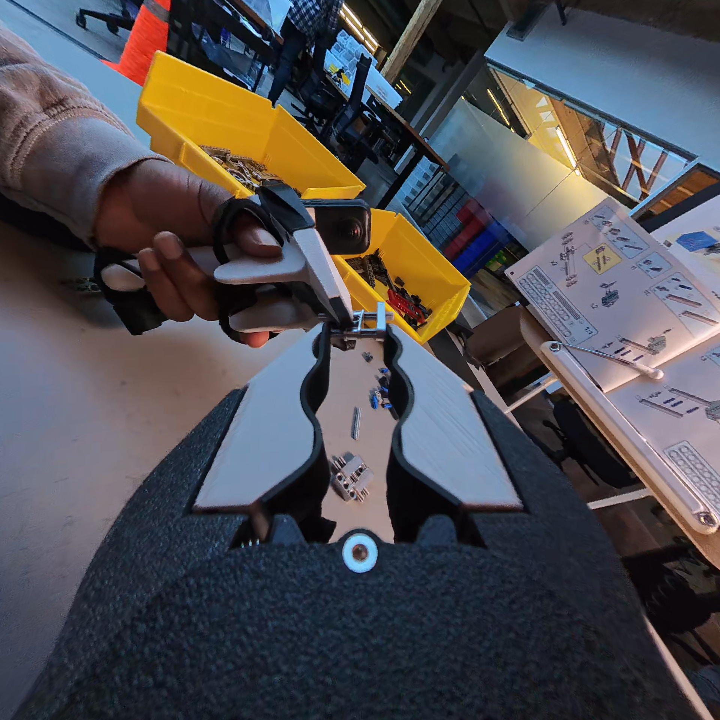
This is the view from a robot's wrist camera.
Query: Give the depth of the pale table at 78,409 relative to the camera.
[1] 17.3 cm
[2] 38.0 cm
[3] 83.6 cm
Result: 1
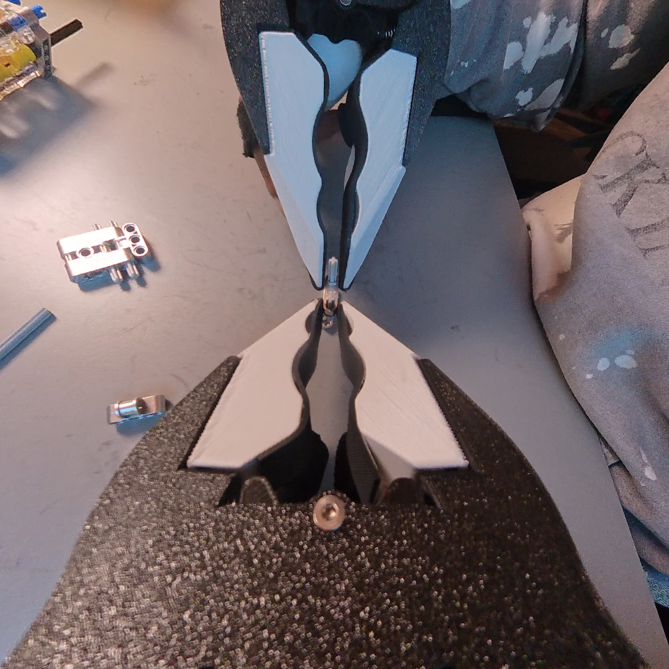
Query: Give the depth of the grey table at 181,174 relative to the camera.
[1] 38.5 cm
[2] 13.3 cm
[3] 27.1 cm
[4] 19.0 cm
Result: 4
